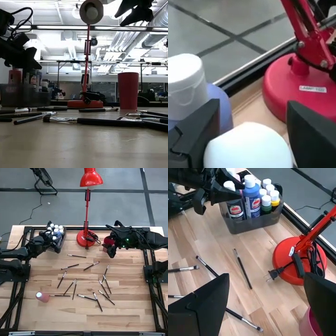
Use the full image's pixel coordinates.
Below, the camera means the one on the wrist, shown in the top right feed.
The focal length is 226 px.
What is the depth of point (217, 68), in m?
1.815
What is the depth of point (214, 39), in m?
2.193
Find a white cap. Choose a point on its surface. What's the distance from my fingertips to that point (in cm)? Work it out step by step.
Where the fingertips would meet: pixel (254, 114), depth ≈ 11.0 cm
White cap: pixel (246, 155), depth ≈ 7.4 cm
Forward = object depth − fingertip depth = 7.4 − 11.0 = -3.6 cm
Right of the fingertips ≈ -0.6 cm
Down from the fingertips ≈ 0.8 cm
Straight-line distance = √(forward² + right² + down²) = √((-3.6)² + (-0.6)² + 0.8²) = 3.7 cm
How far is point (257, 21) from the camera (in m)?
2.449
